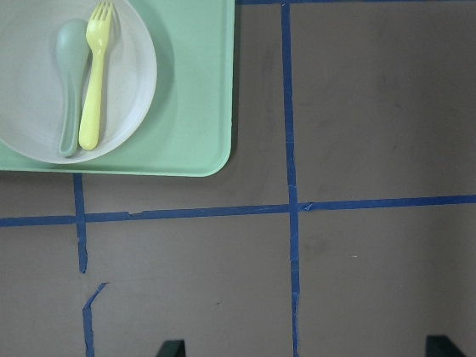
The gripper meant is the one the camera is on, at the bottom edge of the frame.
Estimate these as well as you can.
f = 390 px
**Could you tell me how far to the left or right the yellow fork is from the fingers?
A) right by 201 millimetres
B) left by 201 millimetres**
B

**How far ahead of the fingertips, along the gripper's axis, is the yellow fork?
A) 607 millimetres
B) 282 millimetres
C) 1306 millimetres**
B

**How far is the spoon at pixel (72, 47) displaced sideways from the gripper fingers?
A) right by 235 millimetres
B) left by 235 millimetres**
B

